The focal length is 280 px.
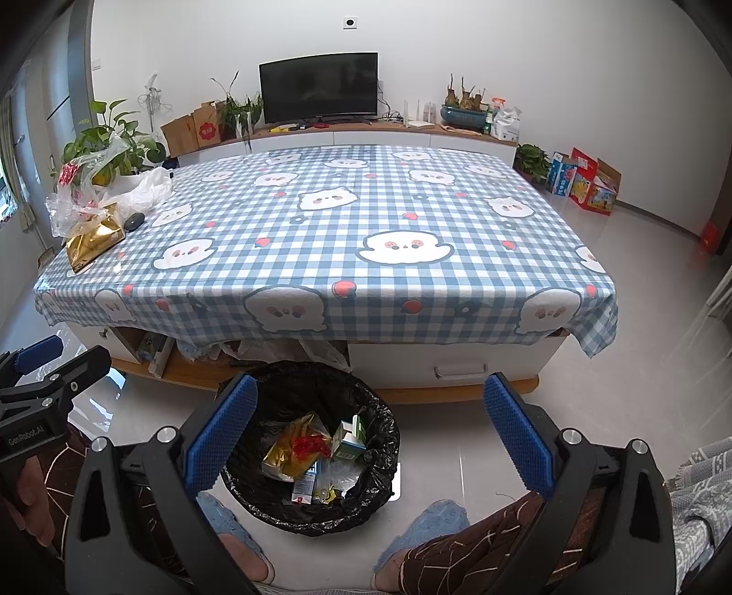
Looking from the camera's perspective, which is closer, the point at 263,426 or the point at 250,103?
the point at 263,426

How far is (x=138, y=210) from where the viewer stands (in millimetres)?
460

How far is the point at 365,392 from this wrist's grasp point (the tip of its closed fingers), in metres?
0.33

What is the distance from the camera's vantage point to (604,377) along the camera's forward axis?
70.1cm

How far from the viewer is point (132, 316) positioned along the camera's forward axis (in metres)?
0.34

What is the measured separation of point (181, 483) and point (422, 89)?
1960mm

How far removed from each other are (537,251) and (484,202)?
15.7 centimetres

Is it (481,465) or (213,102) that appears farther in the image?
(213,102)

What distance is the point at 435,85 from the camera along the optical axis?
1384 millimetres

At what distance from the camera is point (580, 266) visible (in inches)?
13.98

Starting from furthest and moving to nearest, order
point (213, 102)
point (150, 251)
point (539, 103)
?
point (539, 103) > point (213, 102) > point (150, 251)

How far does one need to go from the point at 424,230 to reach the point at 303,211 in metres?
0.20

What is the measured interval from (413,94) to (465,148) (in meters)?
0.48

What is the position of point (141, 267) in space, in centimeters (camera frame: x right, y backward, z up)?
(-38.2, -34.6, 5.1)

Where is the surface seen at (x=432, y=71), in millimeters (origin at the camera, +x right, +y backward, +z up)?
(368, -1308, 1410)

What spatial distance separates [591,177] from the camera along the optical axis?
1486 mm

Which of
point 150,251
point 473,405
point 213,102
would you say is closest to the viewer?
point 150,251

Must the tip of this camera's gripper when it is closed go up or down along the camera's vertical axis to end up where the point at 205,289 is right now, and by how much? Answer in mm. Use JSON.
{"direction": "up", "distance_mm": 47}

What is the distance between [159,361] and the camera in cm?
52.3

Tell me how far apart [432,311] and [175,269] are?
365mm

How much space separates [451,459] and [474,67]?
2.02m

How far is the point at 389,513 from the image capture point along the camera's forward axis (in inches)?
19.15

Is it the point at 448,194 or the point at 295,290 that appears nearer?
the point at 295,290

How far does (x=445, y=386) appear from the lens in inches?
21.23

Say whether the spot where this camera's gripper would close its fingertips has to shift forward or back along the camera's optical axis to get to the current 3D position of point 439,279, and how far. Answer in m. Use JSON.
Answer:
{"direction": "forward", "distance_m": 0.193}

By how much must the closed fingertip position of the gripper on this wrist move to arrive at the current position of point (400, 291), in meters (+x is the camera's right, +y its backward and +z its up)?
(0.030, -0.184, 0.044)

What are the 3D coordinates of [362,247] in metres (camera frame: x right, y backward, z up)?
(-0.014, -0.367, 0.066)
